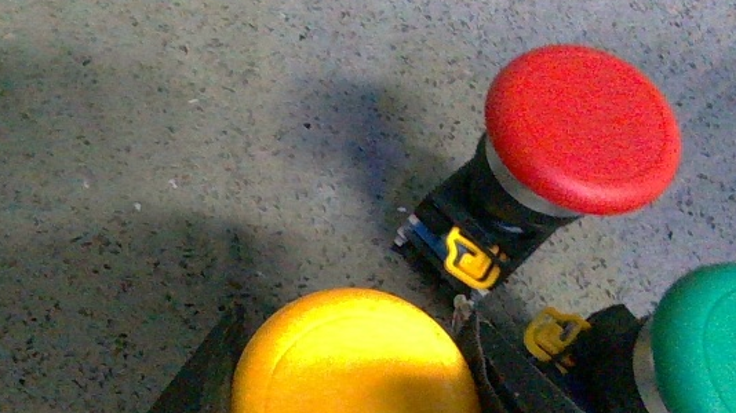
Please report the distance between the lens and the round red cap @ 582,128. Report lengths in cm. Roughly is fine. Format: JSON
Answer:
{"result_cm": 10}
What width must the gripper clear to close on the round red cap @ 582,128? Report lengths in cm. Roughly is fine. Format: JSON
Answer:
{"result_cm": 4}
